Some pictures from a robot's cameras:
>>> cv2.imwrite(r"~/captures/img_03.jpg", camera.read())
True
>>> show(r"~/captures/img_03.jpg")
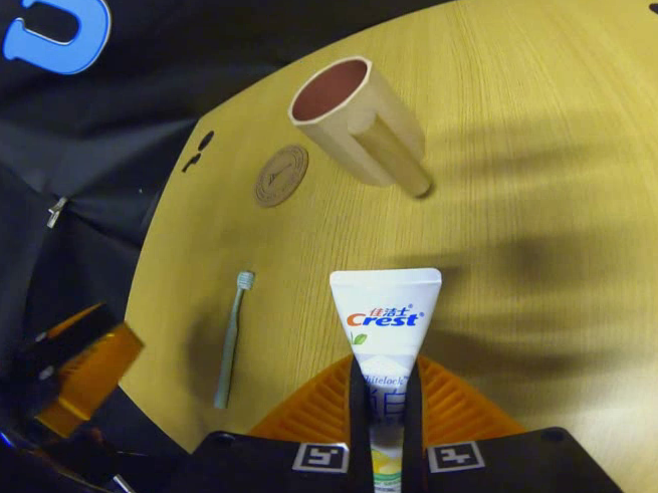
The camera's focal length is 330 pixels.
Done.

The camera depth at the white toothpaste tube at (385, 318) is 12.6 cm.
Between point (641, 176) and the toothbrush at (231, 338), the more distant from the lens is the toothbrush at (231, 338).
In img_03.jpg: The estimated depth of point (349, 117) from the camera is 21.1 cm.
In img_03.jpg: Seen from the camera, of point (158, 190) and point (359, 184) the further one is point (158, 190).
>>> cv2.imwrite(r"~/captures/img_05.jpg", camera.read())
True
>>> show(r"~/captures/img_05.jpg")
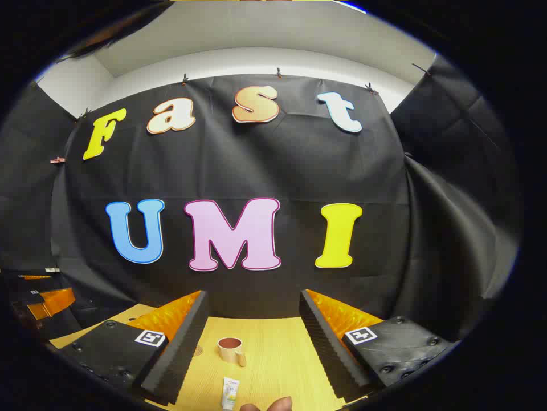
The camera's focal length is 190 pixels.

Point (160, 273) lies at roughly 63.4 cm from the camera.
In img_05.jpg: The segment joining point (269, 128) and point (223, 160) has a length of 24.4 cm.
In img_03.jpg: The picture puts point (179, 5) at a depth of 33.6 cm.
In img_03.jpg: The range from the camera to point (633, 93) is 14.3 cm.
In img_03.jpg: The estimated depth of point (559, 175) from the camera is 18.0 cm.
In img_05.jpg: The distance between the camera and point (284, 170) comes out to 69.9 cm.
